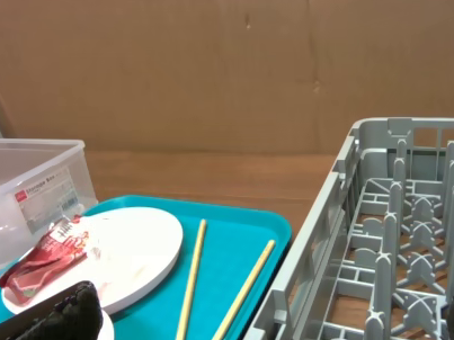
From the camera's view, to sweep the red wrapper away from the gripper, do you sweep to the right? No
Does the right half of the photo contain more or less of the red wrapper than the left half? Less
